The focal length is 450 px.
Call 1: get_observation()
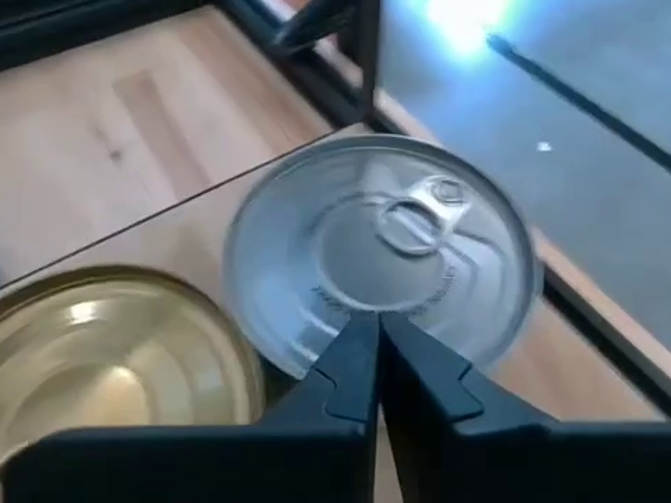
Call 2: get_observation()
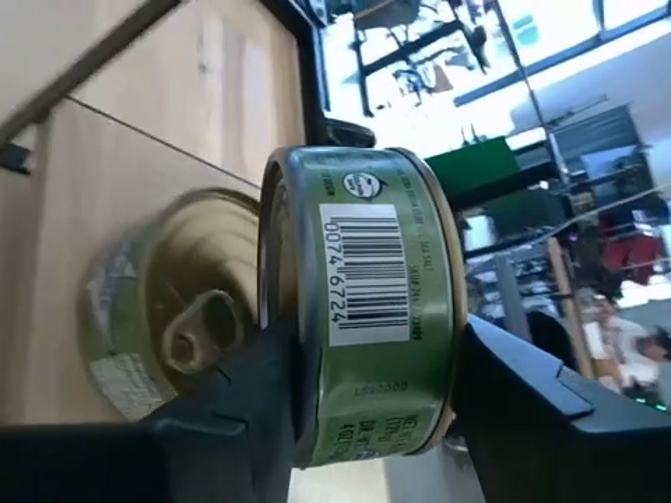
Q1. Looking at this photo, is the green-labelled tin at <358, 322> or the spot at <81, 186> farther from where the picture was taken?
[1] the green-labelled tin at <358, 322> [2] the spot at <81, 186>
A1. [2] the spot at <81, 186>

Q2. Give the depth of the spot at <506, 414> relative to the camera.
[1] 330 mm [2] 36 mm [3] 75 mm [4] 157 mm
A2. [3] 75 mm

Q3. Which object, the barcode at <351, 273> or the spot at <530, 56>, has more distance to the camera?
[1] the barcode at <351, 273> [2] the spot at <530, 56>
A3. [2] the spot at <530, 56>

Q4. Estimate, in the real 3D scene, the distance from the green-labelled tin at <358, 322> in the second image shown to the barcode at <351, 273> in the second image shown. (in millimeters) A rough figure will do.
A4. 10 mm.

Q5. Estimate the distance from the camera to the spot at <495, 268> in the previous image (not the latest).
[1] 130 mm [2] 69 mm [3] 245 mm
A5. [1] 130 mm

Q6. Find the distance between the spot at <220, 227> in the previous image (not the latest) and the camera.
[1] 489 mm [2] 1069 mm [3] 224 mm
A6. [3] 224 mm

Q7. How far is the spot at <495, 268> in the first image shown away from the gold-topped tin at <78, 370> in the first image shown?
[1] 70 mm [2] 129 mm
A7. [2] 129 mm

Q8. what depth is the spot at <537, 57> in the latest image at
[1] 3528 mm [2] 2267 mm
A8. [1] 3528 mm

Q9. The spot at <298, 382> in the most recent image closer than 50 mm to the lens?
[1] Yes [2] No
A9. [2] No

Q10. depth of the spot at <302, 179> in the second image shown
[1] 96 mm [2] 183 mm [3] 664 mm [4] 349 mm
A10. [1] 96 mm

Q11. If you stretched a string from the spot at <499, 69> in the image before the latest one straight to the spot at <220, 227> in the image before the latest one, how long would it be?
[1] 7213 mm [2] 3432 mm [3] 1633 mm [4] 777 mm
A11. [3] 1633 mm

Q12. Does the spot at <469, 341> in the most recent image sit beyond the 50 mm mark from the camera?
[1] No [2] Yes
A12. [2] Yes

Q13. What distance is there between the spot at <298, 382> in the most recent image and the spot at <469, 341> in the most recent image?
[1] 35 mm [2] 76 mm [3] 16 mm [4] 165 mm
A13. [1] 35 mm

